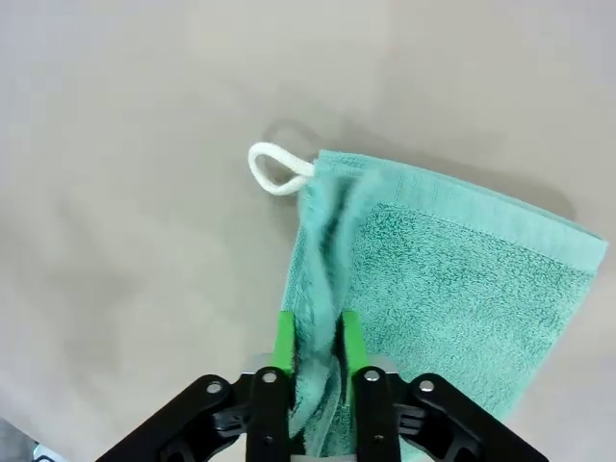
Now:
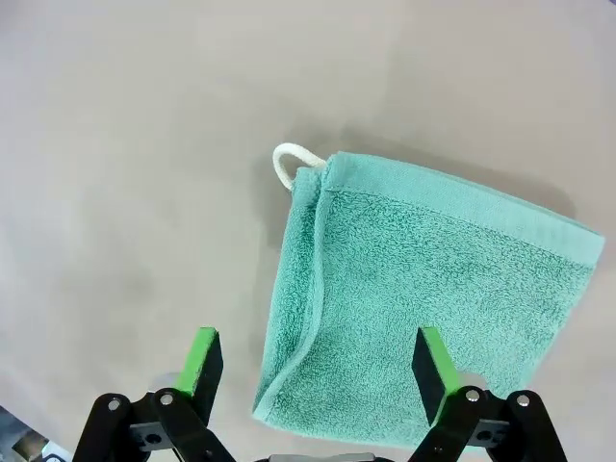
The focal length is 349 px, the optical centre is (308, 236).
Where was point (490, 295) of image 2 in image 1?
[485, 303]
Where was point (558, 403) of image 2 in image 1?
[554, 408]
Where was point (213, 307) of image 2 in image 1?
[195, 314]
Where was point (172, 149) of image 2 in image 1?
[149, 149]
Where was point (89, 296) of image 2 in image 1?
[69, 302]
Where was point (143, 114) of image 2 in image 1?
[119, 112]
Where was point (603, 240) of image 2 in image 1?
[605, 244]
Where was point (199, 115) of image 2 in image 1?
[176, 113]
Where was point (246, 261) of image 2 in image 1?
[228, 267]
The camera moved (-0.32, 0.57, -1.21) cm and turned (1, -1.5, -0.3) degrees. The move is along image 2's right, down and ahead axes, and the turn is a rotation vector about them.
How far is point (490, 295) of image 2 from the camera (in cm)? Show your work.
Same point in image 1: (485, 303)
Lens distortion: too large to triangulate
Estimated depth ≈ 17.5 cm
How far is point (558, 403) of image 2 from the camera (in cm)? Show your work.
Same point in image 1: (554, 408)
Lens distortion: too large to triangulate
Estimated depth ≈ 22.0 cm
